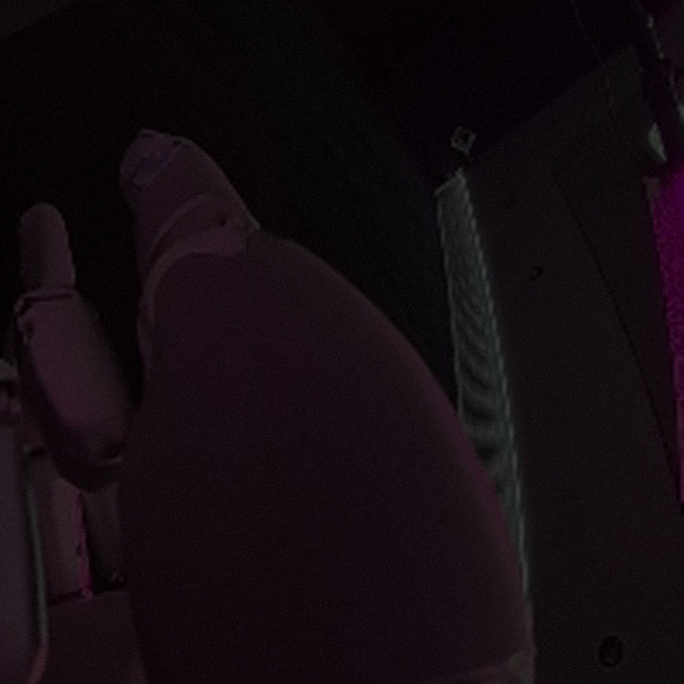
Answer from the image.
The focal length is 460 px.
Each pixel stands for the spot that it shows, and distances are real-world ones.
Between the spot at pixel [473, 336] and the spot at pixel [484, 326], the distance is 0.06m.
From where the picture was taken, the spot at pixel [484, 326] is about 2.15m away.
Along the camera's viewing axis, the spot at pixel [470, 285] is 2.31m out.
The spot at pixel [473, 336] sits 2.14m from the camera.
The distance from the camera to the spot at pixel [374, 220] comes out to 1.91m.
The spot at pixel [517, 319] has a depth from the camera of 2.07m.
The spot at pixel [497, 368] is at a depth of 1.99m.
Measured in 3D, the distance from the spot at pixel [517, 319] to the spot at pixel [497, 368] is 0.22m.
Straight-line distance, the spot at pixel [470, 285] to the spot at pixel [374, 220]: 0.67m.
